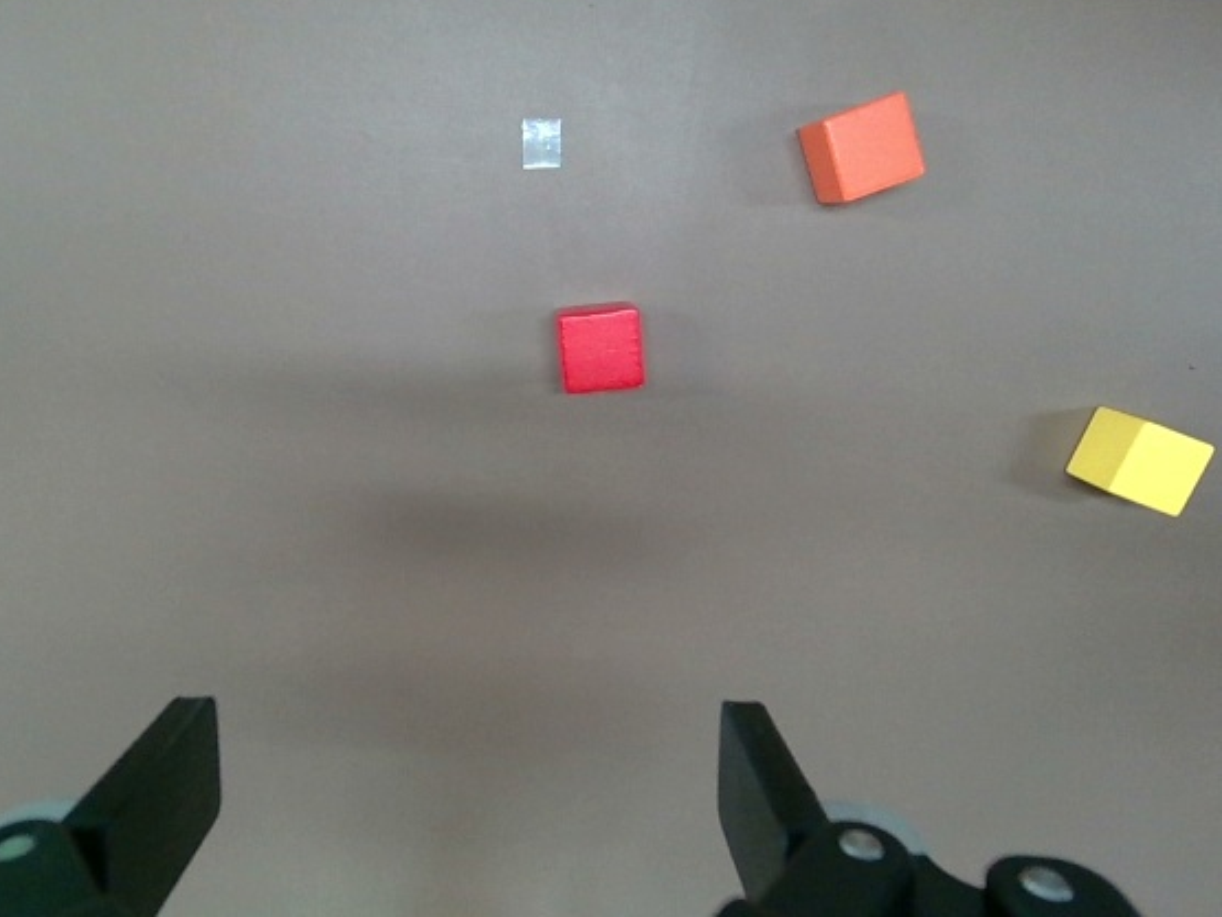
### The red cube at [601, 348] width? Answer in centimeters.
5.2 cm

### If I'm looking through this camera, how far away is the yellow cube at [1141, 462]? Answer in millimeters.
516 mm

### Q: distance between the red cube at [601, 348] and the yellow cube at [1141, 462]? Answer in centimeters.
33.8 cm

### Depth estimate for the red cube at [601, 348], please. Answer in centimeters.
52.0 cm

